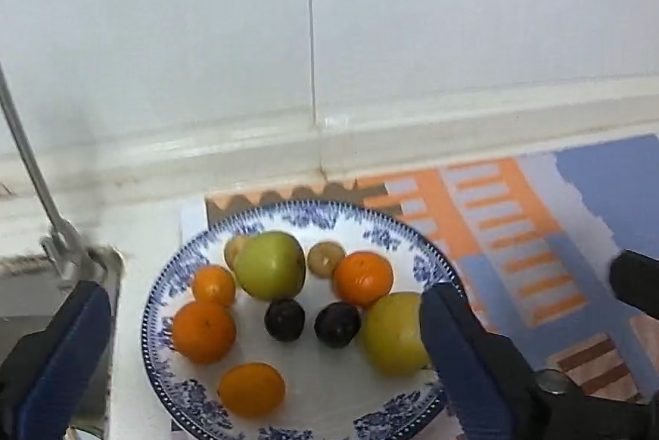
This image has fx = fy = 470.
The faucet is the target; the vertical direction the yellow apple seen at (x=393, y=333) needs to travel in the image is up.
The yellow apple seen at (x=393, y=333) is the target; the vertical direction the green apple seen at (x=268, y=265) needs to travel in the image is down.
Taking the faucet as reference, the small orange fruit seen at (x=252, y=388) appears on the right side in the photo.
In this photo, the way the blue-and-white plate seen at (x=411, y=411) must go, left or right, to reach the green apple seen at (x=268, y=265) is left.
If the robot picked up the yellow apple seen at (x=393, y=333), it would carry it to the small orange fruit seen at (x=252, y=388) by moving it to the left in the frame.
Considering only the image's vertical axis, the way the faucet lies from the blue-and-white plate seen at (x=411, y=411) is up.
